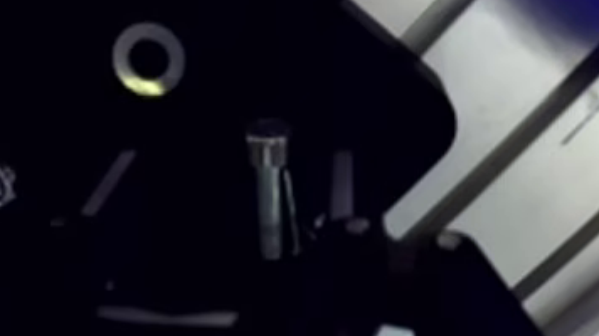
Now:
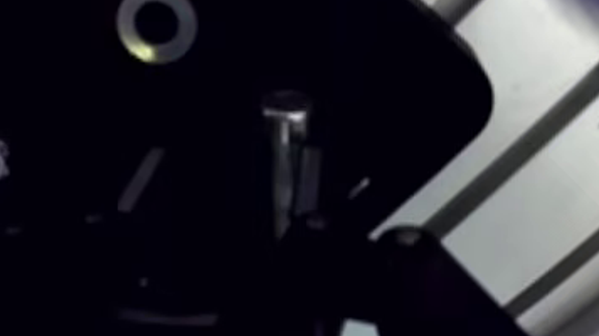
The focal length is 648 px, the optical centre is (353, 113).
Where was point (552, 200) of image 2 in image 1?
[520, 214]
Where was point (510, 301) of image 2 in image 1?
hidden
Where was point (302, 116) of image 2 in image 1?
[281, 142]
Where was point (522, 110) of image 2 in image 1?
[489, 130]
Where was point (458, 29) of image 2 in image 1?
[425, 58]
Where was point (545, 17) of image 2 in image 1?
[506, 45]
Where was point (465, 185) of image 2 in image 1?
[436, 201]
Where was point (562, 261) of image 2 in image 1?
[533, 270]
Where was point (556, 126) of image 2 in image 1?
[520, 145]
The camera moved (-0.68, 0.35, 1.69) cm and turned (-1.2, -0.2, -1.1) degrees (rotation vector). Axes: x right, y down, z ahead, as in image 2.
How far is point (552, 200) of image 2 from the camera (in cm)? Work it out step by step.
In image 1: (520, 214)
Lens distortion: too large to triangulate
Depth: about 20.8 cm
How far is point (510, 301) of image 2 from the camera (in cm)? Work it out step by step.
In image 1: hidden, so can't triangulate
Depth: about 23.3 cm
